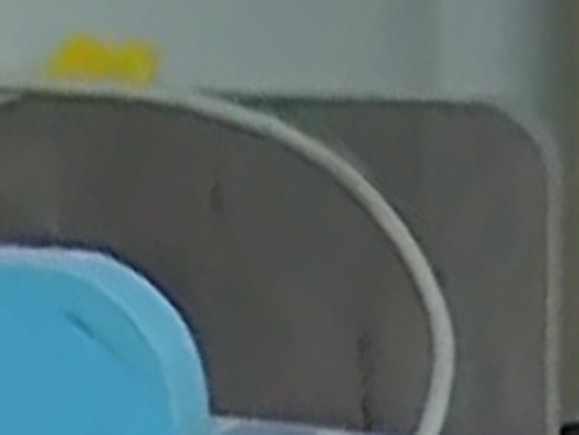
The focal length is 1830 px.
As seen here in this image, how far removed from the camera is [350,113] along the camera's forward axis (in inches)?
27.09

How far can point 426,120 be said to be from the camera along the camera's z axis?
2.176 feet

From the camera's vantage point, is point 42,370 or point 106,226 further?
point 106,226

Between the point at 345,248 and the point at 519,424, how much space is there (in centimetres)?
9.3

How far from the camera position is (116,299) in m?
0.364

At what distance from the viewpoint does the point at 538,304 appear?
654mm

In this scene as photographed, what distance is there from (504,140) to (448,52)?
0.799 m

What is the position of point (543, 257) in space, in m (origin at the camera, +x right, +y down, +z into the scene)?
(0.090, 0.014, 0.648)

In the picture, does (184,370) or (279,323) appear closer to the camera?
(184,370)

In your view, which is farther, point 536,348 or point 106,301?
point 536,348

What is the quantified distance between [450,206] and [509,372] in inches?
2.55

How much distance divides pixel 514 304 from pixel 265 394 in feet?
0.414

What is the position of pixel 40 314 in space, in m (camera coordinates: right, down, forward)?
(-0.049, 0.019, 0.371)

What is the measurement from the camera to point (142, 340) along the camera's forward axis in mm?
362

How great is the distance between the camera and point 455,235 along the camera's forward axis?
67.5 cm

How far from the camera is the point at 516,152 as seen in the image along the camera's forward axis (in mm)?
642

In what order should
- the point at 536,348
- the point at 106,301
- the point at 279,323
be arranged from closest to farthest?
the point at 106,301, the point at 536,348, the point at 279,323

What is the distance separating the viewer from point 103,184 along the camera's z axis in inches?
28.94

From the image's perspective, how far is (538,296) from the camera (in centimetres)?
65.5

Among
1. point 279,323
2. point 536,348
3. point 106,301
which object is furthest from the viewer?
point 279,323

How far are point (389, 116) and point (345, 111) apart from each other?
0.022 meters

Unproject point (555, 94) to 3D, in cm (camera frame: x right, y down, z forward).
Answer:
(21.5, -10.0, 147.0)

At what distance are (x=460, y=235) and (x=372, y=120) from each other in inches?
2.12
